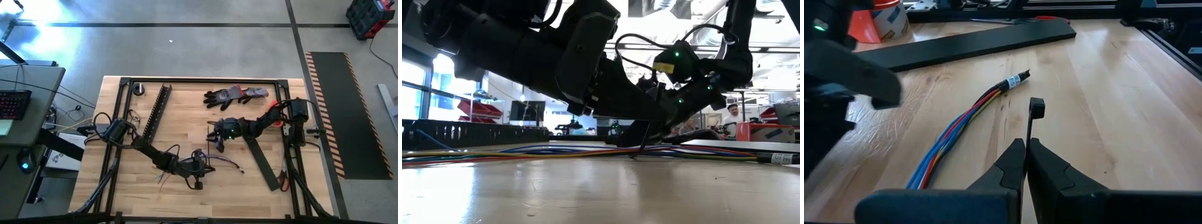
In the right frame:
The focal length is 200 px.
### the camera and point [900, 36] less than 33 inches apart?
yep

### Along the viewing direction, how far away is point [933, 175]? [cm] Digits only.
15.2

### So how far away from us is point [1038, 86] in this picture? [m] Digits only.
0.234

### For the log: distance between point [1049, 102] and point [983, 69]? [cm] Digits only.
10.5

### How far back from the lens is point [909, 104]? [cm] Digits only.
21.8

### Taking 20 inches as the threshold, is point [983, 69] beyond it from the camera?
nope

